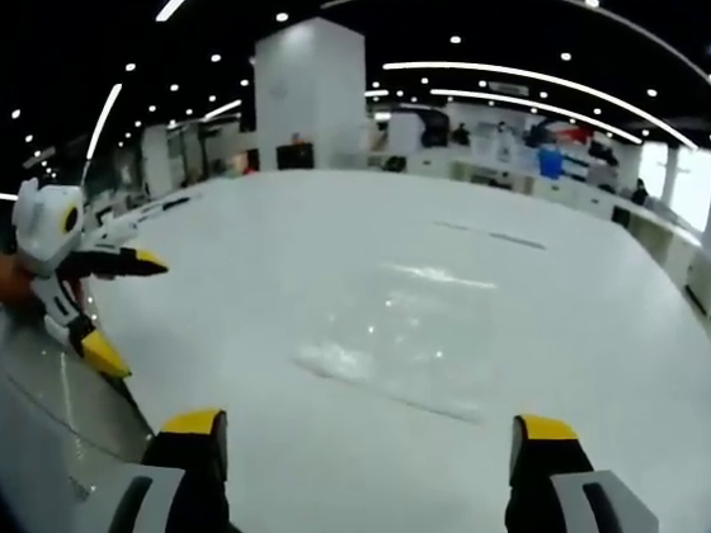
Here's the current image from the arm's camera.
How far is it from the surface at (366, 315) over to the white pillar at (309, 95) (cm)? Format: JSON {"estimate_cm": 266.8}
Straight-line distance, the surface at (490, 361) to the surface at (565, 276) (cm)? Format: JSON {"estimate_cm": 27.4}
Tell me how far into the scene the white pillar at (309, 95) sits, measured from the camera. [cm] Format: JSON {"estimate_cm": 224.6}
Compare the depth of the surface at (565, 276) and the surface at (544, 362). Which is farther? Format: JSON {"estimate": "surface at (565, 276)"}
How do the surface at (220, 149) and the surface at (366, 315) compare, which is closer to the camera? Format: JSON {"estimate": "surface at (366, 315)"}
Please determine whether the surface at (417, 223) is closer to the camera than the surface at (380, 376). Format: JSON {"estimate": false}
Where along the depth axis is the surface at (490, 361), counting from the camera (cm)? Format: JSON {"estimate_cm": 21.7}
